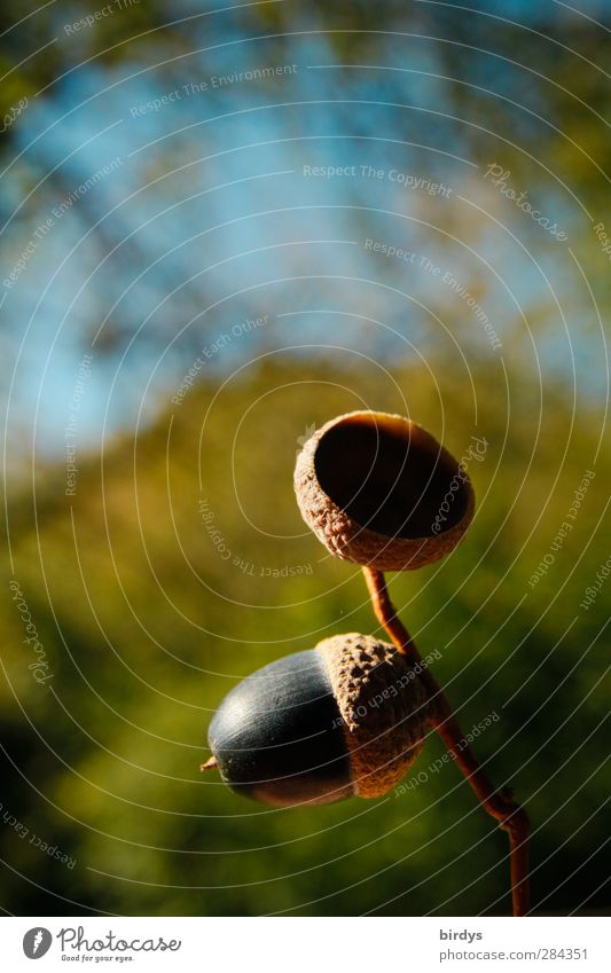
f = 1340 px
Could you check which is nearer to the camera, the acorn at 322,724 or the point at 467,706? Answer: the acorn at 322,724
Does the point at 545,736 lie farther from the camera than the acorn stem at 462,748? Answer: Yes
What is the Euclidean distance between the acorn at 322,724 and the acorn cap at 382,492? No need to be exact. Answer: They're about 3cm apart.
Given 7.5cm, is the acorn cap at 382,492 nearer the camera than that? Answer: No
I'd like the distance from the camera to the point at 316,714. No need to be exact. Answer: 14cm or so.
